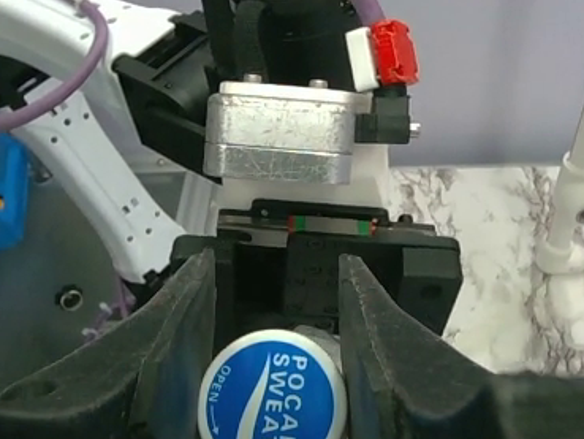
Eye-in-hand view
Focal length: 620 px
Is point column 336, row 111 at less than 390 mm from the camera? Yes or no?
yes
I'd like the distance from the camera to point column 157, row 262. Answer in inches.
Point column 157, row 262 sits about 23 in away.
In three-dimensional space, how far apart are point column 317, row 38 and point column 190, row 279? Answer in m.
Roughly 0.14 m in a straight line.
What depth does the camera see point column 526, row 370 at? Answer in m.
It's 0.64 m away.
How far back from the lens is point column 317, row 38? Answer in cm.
I'd estimate 24 cm.
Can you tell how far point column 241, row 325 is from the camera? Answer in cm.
I'd say 24 cm.
